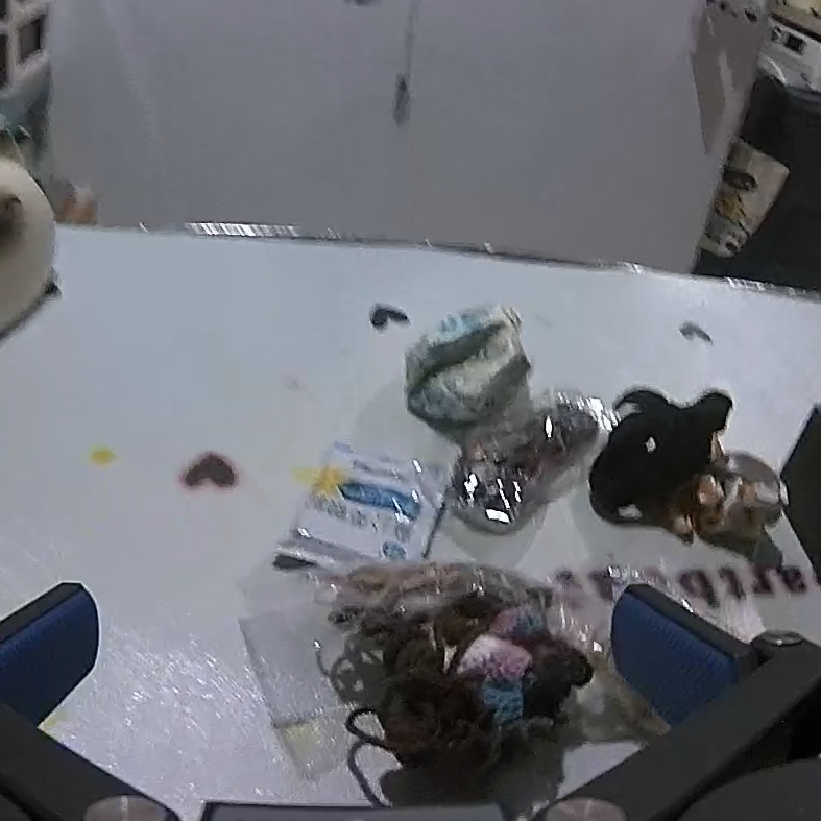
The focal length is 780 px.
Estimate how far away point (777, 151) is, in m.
1.251
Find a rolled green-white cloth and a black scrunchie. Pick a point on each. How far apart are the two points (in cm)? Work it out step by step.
Rolled green-white cloth: at (467, 364), depth: about 46.0 cm
Black scrunchie: at (655, 453), depth: about 41.5 cm
Offset across the image: about 11.4 cm
Depth offset = 46.0 - 41.5 = 4.5 cm
Total distance = sqrt(offset across the image^2 + depth offset^2) = sqrt(11.4^2 + 4.5^2) = 12.3 cm
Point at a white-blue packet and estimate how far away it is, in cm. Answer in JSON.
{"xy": [363, 500], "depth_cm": 40.0}
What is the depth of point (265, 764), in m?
0.291
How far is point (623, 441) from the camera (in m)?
0.428
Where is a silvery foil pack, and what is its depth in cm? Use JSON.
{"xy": [520, 468], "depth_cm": 41.4}
